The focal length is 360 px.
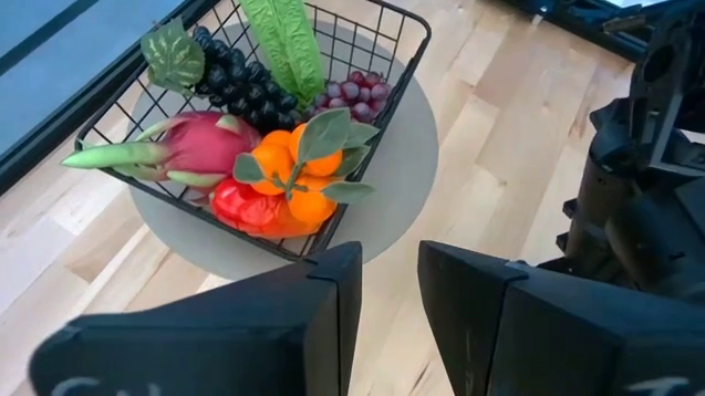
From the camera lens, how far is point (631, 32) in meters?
0.560

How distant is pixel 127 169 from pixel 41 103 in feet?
4.957

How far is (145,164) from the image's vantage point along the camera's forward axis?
0.275 m

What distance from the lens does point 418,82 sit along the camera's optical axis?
1.639 feet

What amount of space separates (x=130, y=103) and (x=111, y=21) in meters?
1.503

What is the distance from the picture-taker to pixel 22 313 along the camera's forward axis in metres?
0.341

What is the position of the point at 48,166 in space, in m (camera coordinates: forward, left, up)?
(0.402, 0.342, 0.035)

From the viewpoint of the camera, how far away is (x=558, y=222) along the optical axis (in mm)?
429

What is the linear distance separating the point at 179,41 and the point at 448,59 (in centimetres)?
37.6

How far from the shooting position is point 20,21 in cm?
155.4

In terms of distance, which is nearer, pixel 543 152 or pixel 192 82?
pixel 192 82

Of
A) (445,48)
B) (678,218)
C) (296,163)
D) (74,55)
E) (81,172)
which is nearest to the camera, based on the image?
(678,218)

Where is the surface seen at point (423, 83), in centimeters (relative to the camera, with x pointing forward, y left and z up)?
(50.0, -9.9, 16.0)

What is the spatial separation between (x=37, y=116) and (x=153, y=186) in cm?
144.9

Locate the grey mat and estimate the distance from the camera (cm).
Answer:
[414,165], 44.2 cm

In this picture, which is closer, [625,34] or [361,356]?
[361,356]

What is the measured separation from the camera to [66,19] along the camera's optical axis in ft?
4.982

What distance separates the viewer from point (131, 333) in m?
0.037
